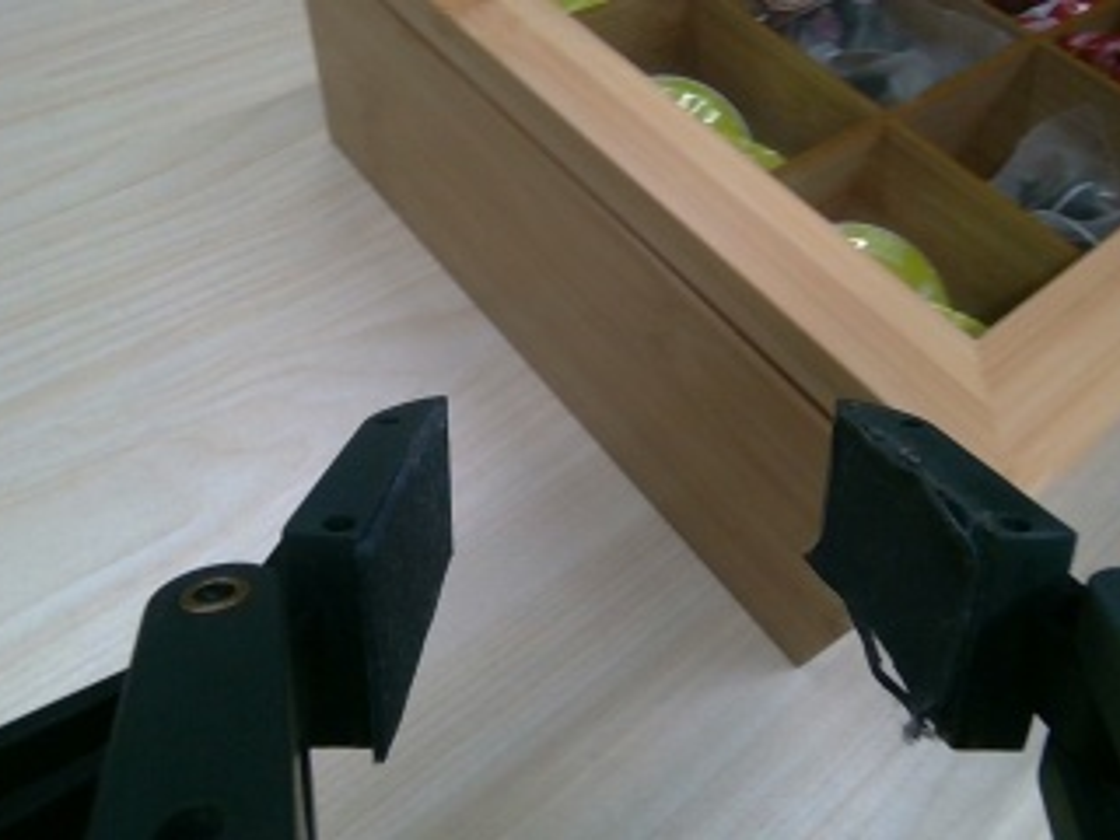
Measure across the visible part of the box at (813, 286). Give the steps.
Physical span ≈ 14.4 cm
Opposite edges: (813, 64), (813, 652)
Span in pixels = 652 - 64 = 588 px
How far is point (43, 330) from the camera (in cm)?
21.4
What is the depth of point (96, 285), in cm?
22.4
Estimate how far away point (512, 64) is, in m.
0.159
